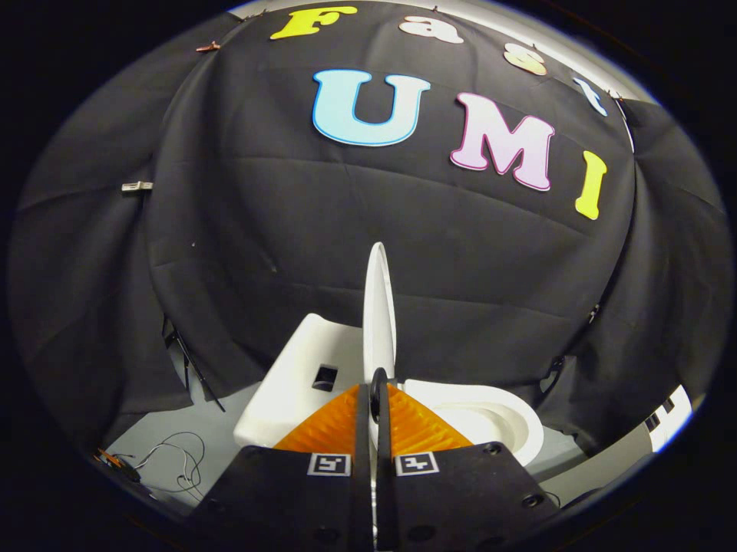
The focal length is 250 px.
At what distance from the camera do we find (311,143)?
23.56 inches

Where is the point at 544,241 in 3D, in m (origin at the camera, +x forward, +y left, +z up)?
(0.717, -0.612, 0.148)

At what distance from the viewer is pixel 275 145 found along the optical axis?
59.1 cm

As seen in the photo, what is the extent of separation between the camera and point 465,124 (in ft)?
1.897

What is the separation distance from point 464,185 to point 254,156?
618 millimetres

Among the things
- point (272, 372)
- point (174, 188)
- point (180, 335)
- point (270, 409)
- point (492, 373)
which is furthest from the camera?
point (492, 373)

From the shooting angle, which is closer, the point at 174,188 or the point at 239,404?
the point at 174,188

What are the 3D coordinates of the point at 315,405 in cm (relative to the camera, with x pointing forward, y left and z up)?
(31.8, 8.0, -21.8)

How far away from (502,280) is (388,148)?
1.972 ft

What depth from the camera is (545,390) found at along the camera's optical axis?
1006 mm

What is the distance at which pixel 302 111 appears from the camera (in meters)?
0.555

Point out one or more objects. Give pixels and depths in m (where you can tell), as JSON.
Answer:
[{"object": "white boxy cistern", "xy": [295, 379], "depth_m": 0.357}, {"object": "grey floor", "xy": [214, 429], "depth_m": 0.622}, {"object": "loose thin cable", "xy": [190, 468]}, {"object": "toilet lid", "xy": [379, 307]}]

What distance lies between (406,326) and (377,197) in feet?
1.577

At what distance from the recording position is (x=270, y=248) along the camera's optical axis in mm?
705

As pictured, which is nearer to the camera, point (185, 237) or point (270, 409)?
point (270, 409)

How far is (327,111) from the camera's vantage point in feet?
1.839

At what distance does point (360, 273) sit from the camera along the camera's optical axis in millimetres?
746

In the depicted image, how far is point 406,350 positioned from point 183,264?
86.5 cm
